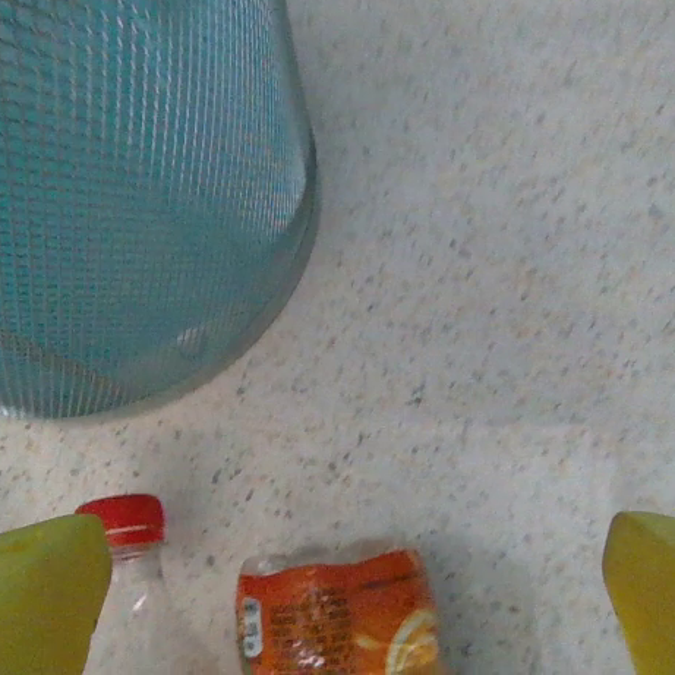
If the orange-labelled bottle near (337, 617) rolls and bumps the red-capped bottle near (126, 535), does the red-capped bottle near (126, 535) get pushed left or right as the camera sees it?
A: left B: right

A

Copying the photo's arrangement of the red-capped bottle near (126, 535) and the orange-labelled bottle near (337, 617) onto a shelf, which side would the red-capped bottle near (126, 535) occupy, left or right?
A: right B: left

B

